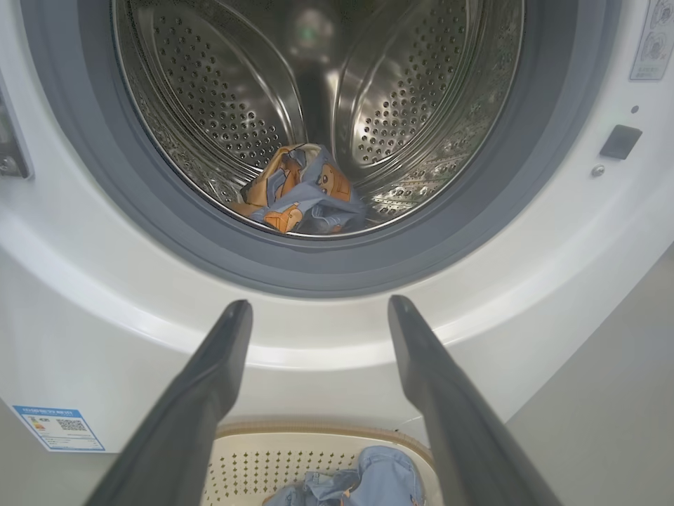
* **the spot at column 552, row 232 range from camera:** 28.5 centimetres
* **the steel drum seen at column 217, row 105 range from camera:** 55.1 centimetres
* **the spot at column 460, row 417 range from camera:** 7.0 centimetres
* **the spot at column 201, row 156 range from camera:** 58.0 centimetres
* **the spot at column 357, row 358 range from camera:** 33.6 centimetres
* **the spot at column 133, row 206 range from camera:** 22.6 centimetres
